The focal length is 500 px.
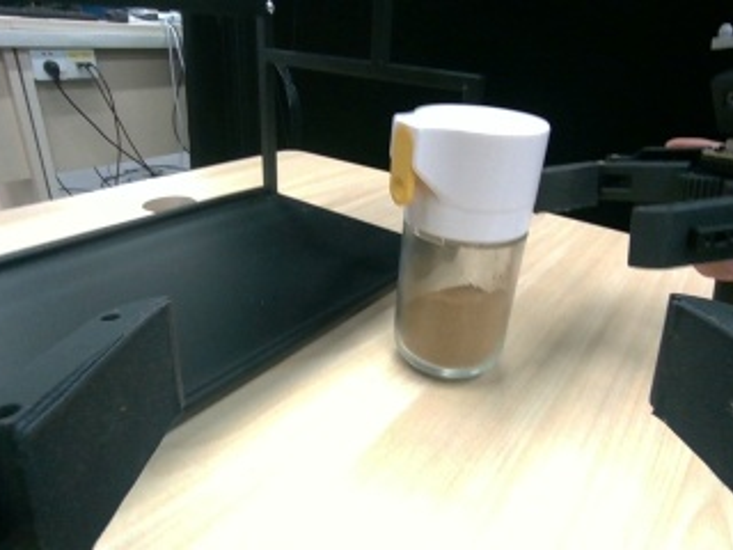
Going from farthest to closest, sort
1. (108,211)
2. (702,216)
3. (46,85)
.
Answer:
(46,85)
(108,211)
(702,216)

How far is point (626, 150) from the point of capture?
937 mm

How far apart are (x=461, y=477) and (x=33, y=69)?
1.65 m

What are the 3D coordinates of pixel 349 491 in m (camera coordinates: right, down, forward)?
(-0.007, 0.090, 0.206)

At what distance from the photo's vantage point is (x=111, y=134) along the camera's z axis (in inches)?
63.59

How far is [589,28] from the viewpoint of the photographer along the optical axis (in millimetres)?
924

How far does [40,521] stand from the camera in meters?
0.06

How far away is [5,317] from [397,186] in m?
0.24

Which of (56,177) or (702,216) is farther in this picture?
(56,177)

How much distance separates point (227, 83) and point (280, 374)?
1347mm

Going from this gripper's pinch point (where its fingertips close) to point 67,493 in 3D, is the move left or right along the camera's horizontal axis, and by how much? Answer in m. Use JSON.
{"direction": "left", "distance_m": 0.049}

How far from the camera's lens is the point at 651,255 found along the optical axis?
0.18 metres

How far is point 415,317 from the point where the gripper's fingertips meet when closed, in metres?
0.14

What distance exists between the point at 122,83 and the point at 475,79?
161.2 centimetres

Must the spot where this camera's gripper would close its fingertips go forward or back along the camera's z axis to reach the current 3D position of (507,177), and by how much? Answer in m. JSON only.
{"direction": "forward", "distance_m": 0.084}

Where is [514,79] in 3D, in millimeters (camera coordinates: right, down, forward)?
(313, -415, 1045)

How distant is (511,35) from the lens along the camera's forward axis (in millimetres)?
1027

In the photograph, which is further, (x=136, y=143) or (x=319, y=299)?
(x=136, y=143)

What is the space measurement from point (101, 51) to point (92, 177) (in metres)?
0.39

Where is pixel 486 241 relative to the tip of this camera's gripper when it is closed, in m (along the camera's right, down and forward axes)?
(0.039, -0.022, 0.097)

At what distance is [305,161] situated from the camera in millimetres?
644

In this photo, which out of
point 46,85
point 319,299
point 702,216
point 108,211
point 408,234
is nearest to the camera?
point 702,216

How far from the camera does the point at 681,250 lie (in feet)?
0.60

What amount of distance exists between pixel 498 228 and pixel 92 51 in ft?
5.50

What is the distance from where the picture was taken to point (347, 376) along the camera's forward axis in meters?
0.27

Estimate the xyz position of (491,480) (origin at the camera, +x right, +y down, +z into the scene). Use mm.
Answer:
(54, 89, 214)

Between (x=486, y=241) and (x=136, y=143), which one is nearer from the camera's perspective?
(x=486, y=241)
